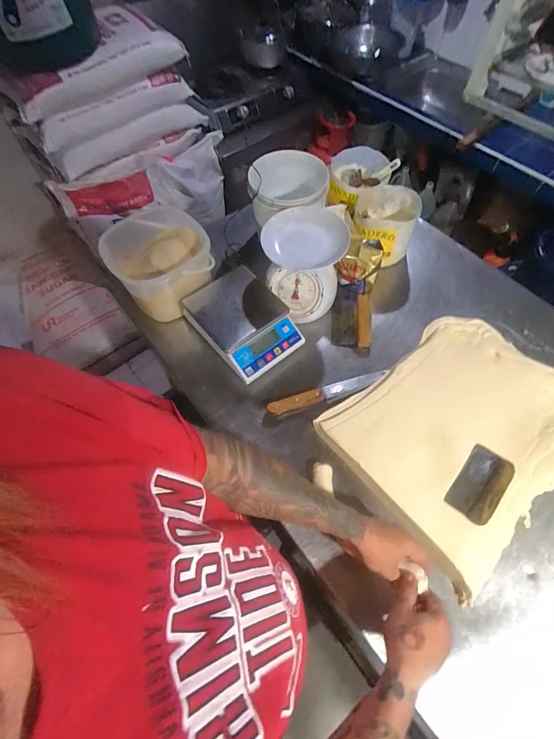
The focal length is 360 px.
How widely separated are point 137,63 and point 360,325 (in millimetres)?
1396

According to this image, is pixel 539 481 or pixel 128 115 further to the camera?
pixel 128 115

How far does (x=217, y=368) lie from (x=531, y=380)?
27.21 inches

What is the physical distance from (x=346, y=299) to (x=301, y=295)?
0.15 meters

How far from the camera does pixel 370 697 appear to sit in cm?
40.9

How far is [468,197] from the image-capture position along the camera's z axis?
1857mm

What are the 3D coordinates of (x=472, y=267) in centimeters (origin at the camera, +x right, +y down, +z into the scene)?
(54.0, -28.2, 98.7)

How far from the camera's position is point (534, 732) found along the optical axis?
543 mm

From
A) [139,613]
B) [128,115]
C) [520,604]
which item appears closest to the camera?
[139,613]

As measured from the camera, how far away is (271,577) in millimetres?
424

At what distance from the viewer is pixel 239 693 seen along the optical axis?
0.30 metres

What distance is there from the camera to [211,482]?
443 millimetres

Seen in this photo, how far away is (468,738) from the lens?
0.54m

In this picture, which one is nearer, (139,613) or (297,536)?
(139,613)

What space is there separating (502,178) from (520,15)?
1.34 m

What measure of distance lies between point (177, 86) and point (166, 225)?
103.8cm

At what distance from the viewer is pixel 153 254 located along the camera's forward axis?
2.852 ft

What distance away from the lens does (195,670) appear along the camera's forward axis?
0.892ft

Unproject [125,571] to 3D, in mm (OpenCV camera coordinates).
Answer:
(-100, 133, 235)

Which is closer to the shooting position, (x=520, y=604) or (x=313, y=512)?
(x=313, y=512)

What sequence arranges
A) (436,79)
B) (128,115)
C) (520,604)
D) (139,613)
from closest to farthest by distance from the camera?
(139,613) < (520,604) < (128,115) < (436,79)

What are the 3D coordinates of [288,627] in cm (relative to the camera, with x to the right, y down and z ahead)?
(1.3, 29.1, 40.3)

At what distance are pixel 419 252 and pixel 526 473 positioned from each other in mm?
596
